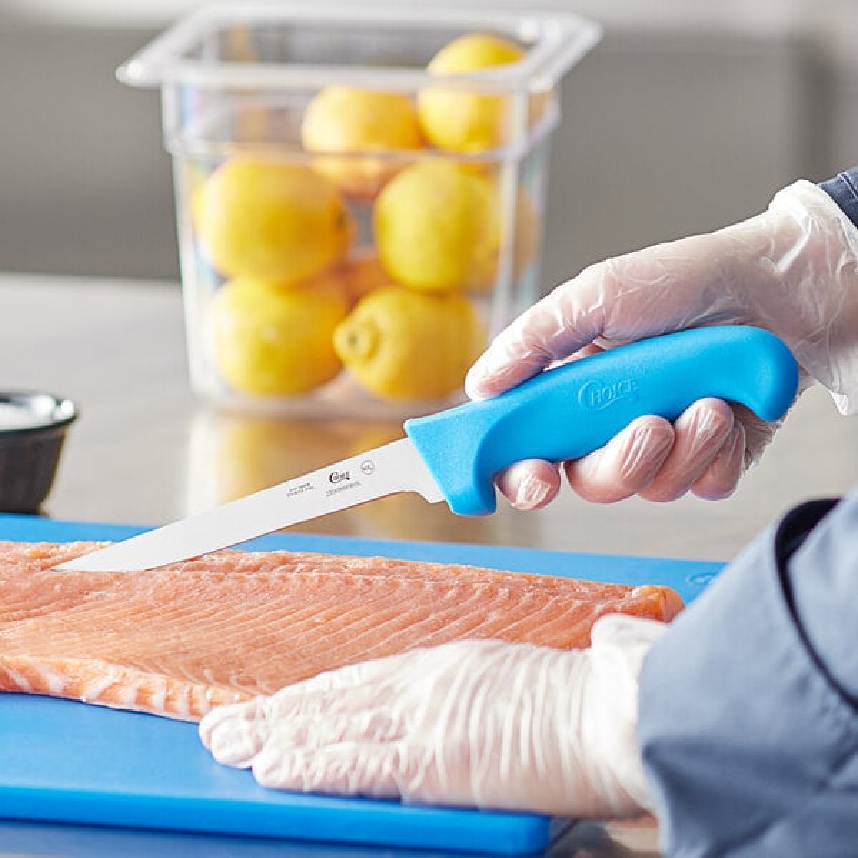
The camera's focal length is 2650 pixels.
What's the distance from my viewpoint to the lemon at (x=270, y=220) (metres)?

1.282 metres.

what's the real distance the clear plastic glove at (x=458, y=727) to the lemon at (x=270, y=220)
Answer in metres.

0.459 metres.

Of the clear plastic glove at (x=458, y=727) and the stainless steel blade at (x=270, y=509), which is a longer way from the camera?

The stainless steel blade.

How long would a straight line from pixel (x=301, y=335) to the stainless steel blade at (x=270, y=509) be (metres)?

0.290 metres.

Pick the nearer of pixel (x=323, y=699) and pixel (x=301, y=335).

Pixel (x=323, y=699).

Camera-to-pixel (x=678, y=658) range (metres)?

0.831 metres.

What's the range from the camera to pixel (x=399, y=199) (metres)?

1.287 metres.

